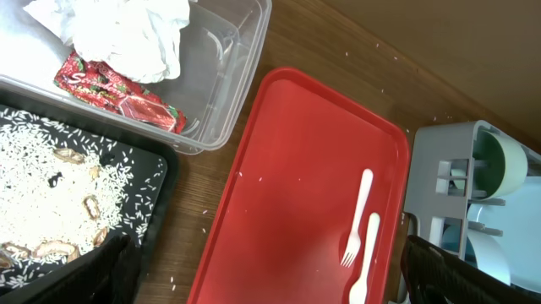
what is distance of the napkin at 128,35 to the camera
28.3 centimetres from the camera.

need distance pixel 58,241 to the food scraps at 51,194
About 4.8 centimetres.

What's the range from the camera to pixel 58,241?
That's 27.6 centimetres.

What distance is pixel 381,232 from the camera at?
Maybe 45.2 centimetres.

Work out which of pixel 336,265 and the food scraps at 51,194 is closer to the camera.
The food scraps at 51,194.

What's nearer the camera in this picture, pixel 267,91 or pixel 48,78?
Pixel 48,78 is nearer.

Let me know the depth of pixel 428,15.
The depth is 42.9 centimetres.

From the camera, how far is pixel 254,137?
I'd say 37.6 centimetres.

